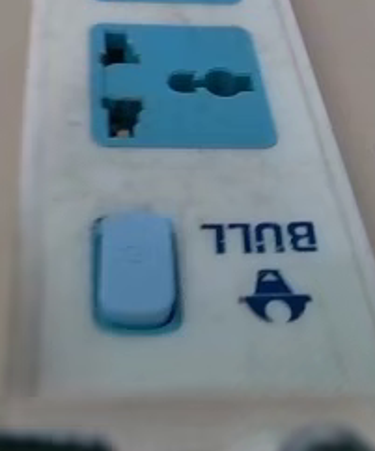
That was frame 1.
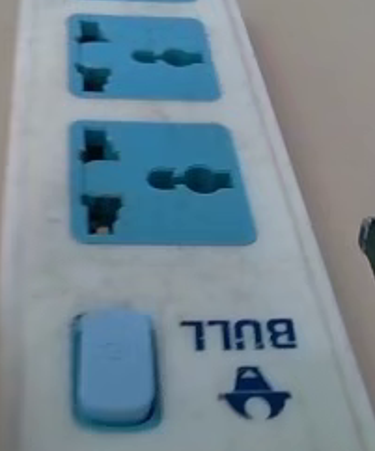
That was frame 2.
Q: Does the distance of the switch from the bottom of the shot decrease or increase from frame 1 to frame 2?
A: decrease
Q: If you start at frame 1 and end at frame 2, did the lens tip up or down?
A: up
